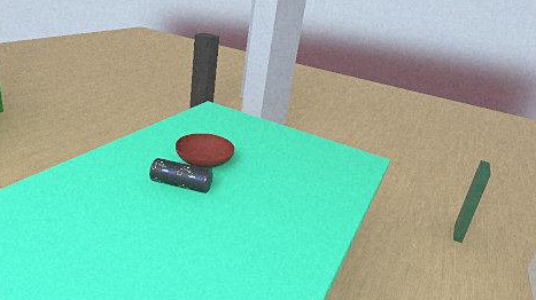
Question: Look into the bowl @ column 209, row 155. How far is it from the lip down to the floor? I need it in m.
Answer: 0.042

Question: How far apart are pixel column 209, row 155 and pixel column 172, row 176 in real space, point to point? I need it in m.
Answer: 0.190

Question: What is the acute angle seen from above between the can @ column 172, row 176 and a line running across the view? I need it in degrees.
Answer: 9

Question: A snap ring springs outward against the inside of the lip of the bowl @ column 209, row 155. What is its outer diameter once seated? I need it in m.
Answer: 0.146

